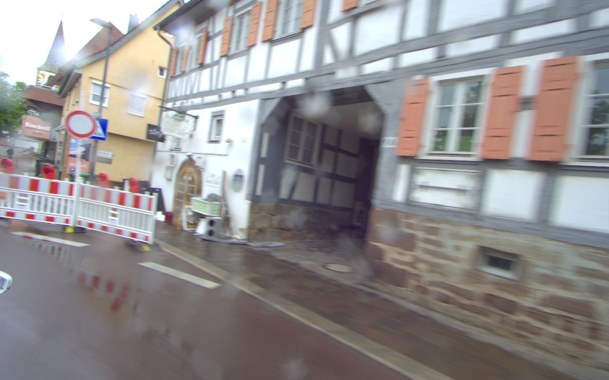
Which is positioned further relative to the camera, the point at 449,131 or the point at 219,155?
the point at 219,155

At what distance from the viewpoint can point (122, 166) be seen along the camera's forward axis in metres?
18.6

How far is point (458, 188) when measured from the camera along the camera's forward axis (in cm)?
457

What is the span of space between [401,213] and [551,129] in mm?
2197

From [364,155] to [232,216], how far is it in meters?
4.82

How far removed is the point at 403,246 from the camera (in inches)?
199

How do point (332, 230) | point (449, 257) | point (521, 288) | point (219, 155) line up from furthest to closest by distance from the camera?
1. point (332, 230)
2. point (219, 155)
3. point (449, 257)
4. point (521, 288)

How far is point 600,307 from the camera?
344 cm

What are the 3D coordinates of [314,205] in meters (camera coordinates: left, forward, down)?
(-0.25, 9.37, 0.19)

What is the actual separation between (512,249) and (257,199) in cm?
565

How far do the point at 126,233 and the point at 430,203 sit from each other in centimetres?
586

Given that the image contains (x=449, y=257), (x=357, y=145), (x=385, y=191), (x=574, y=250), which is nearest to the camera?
(x=574, y=250)

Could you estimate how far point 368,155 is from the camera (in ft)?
34.6

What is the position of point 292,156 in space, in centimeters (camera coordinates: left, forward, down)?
(37, 902, -117)

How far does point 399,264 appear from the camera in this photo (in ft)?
16.6

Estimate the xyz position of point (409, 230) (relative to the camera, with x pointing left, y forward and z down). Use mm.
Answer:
(-1659, 4983, 485)

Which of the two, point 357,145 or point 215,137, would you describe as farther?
point 357,145

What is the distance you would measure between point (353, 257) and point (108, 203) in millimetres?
5560

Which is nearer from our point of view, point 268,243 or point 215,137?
point 268,243

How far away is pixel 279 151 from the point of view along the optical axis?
327 inches

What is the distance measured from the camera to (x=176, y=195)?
427 inches

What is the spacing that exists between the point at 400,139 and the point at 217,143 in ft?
19.2

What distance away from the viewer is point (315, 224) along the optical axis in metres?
9.33
